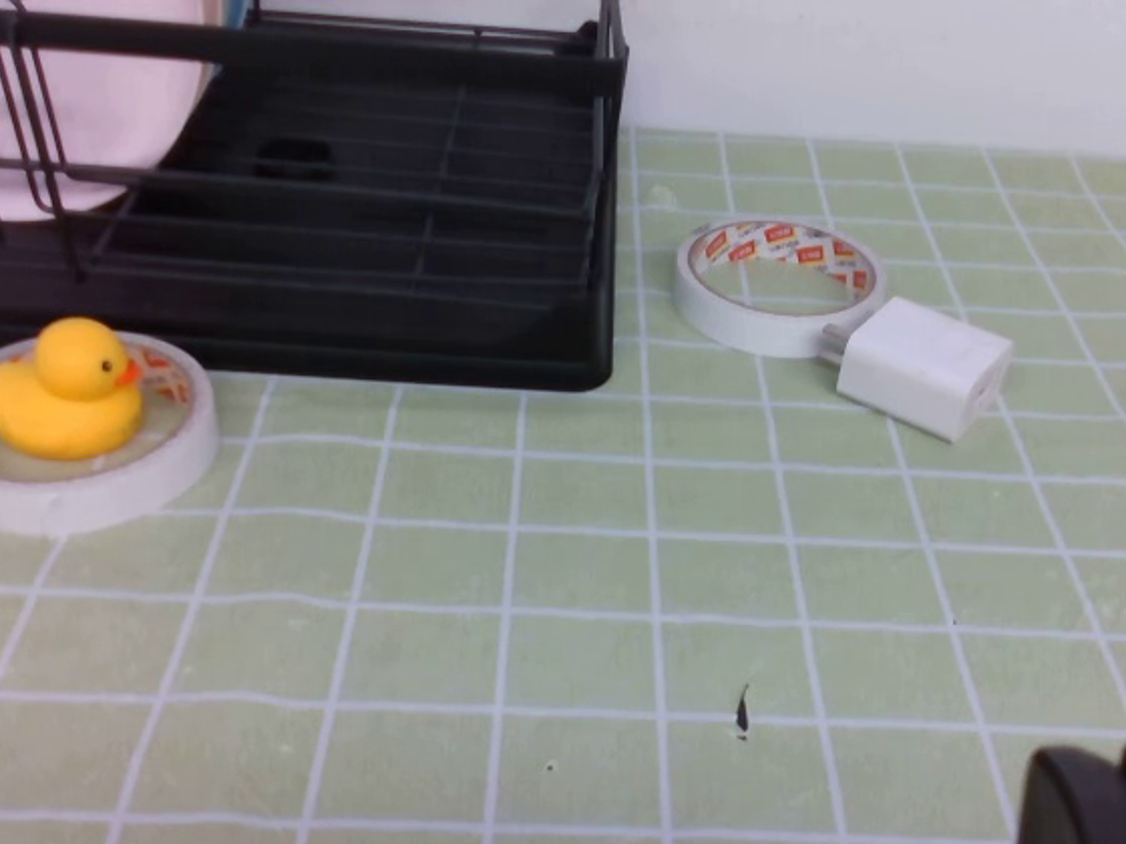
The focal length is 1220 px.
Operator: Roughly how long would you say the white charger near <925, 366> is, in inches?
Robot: 3 inches
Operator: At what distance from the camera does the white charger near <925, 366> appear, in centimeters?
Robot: 47 centimeters
